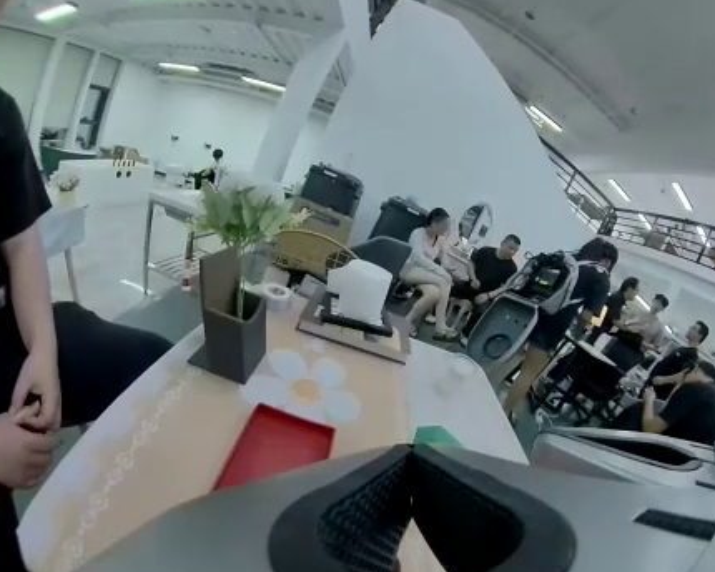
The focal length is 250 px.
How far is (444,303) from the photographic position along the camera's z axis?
1974 millimetres

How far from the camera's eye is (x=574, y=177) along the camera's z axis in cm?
384.2

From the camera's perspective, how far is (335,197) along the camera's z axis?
248.0cm

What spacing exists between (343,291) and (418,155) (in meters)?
2.819

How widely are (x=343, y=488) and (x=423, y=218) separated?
2.534m

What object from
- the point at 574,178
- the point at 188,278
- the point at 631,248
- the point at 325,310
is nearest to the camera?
the point at 325,310

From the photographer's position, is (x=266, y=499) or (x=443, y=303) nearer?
(x=266, y=499)

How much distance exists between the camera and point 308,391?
0.349m

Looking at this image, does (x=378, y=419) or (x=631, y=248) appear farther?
(x=631, y=248)

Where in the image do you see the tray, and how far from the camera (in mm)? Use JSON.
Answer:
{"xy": [273, 446], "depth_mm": 249}

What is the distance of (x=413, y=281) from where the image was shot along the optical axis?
2132 mm

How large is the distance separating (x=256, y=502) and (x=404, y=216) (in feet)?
8.497

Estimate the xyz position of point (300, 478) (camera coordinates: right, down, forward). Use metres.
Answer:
(-0.022, 0.064, 0.071)

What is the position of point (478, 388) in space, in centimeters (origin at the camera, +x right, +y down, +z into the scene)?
(27.2, 23.2, 49.5)

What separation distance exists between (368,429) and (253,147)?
494.4 cm

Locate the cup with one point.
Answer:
(438,436)

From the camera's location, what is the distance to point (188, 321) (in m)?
1.362

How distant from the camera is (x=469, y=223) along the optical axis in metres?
2.978

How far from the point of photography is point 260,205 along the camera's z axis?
14.34 inches
